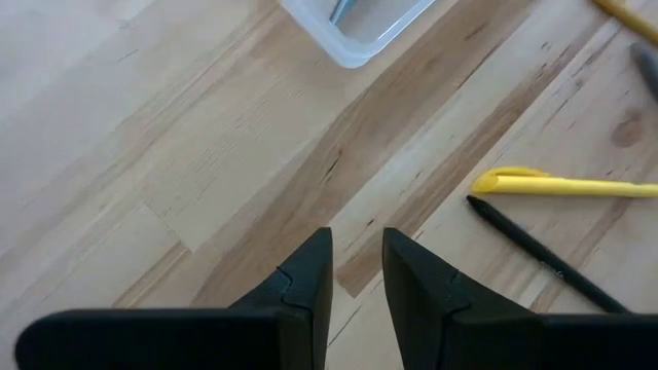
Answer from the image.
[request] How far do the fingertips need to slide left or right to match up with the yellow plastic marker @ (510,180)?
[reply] Close to 105 mm to the right.
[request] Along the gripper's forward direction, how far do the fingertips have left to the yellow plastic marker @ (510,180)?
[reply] Approx. 106 mm.
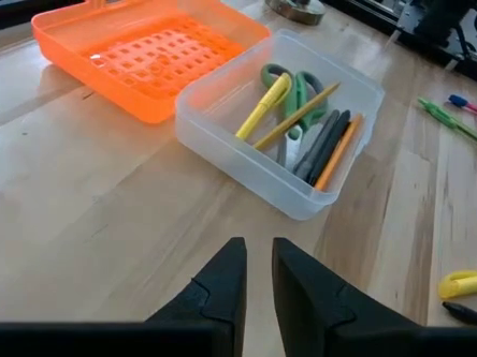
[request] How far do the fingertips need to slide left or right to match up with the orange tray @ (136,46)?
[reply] Close to 103 mm to the left.
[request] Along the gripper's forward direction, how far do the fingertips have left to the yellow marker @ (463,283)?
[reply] Approx. 119 mm.
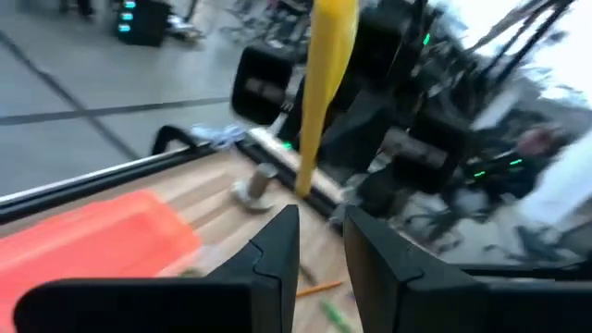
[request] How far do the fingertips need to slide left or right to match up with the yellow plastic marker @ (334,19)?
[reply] Close to 3 mm to the right.
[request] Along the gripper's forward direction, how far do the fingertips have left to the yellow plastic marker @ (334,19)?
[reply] Approx. 24 mm.
